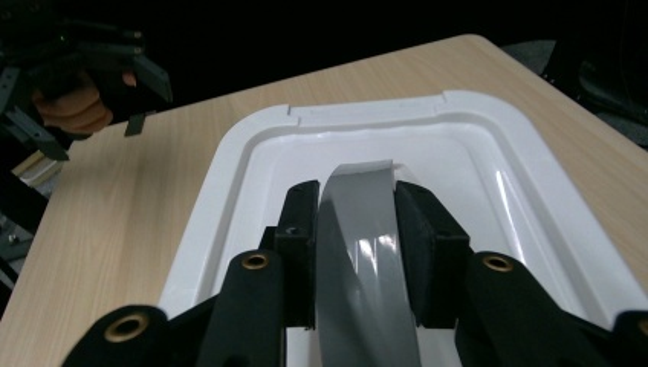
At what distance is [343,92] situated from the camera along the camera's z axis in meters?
0.442

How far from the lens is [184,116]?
450mm

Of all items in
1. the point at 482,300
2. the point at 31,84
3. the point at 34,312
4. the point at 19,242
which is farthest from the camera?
the point at 19,242

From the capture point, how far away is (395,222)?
88 millimetres

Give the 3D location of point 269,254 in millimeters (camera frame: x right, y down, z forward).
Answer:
(-12, 15, 73)

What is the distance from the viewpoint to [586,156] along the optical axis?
0.320 m

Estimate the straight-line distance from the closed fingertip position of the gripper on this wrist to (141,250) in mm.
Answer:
274

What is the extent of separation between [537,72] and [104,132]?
1.637 meters

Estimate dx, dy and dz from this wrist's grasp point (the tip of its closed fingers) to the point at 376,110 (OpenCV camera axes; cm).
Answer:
(2.3, -5.2, 8.4)

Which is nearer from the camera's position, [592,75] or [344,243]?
[344,243]

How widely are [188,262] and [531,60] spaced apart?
5.826ft

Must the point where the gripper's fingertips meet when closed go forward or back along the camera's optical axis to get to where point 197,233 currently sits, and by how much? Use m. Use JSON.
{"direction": "forward", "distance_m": 0.032}

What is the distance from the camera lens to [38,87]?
0.276 metres

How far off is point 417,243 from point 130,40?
1.038ft

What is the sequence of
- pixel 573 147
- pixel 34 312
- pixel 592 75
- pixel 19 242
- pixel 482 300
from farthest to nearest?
pixel 592 75, pixel 19 242, pixel 573 147, pixel 34 312, pixel 482 300

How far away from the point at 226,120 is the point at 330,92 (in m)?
0.142

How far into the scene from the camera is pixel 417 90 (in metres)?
0.424

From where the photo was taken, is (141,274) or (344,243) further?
(141,274)

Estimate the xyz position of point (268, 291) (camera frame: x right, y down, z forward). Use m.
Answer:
(-0.010, 0.020, 0.062)

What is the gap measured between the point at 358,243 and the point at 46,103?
0.329 metres

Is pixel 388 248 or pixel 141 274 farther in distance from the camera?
pixel 141 274

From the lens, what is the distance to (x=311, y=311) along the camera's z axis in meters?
0.078

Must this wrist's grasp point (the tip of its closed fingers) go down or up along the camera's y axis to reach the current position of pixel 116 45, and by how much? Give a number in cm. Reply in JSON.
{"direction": "up", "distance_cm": 12.8}

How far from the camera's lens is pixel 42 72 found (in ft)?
0.836

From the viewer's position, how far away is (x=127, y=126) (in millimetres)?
448

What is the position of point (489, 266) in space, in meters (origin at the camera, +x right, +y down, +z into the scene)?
(0.035, 0.017, 0.069)

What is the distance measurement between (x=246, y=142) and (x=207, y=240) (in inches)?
2.60
